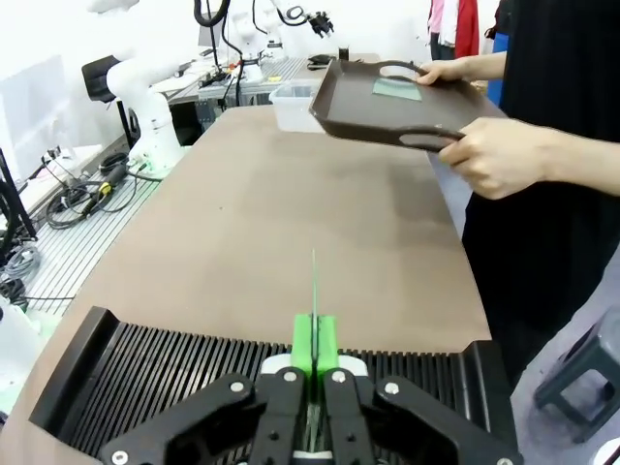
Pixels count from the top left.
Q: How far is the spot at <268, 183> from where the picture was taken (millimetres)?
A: 682 mm
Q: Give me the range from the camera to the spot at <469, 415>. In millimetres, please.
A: 278 mm
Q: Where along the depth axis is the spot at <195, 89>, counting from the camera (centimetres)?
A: 199.3 cm
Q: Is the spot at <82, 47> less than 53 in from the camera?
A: no
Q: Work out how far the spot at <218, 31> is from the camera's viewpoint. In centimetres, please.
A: 251.4 cm
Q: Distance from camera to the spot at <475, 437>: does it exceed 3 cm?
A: yes
